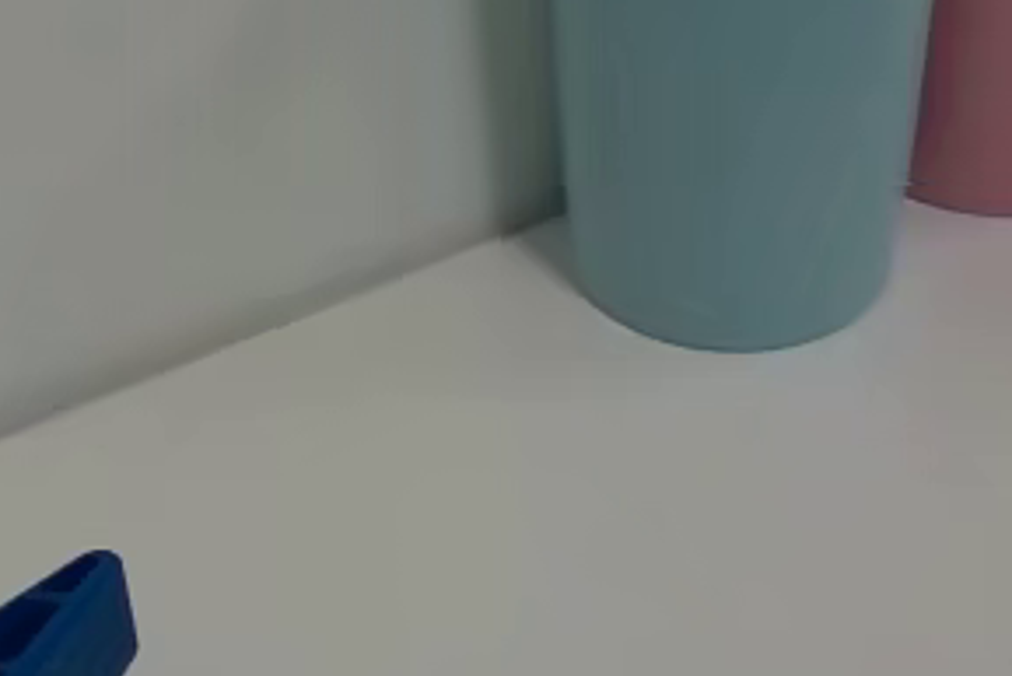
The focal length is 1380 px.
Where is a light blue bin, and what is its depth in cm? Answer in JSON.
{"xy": [751, 26], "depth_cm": 49.6}
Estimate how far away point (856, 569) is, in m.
0.472
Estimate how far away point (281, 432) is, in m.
0.532
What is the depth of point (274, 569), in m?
0.476
